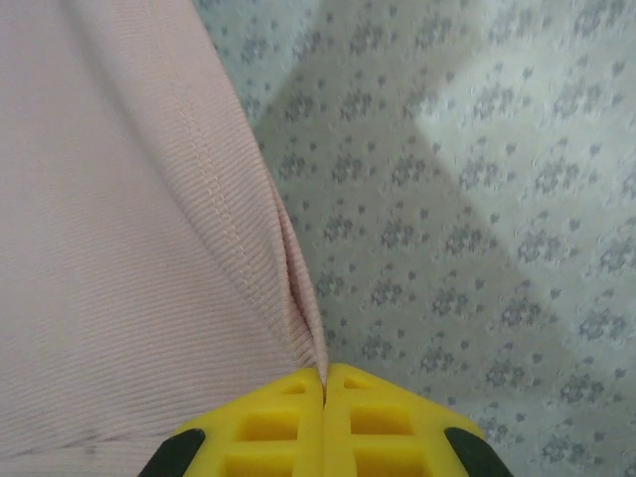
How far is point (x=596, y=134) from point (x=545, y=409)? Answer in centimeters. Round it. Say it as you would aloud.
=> thirty-four centimetres
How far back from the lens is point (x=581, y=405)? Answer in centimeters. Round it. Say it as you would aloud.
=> forty-eight centimetres
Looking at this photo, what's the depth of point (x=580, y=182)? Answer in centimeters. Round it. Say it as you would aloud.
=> forty-five centimetres
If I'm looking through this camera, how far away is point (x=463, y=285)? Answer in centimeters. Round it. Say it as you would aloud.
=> fifty-one centimetres
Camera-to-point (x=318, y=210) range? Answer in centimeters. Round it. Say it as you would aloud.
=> fifty-eight centimetres
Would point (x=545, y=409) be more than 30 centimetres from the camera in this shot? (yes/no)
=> yes
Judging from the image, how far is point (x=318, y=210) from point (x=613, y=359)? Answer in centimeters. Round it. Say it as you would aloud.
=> forty-two centimetres
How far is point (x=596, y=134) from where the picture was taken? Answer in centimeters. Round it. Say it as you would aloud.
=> forty-three centimetres
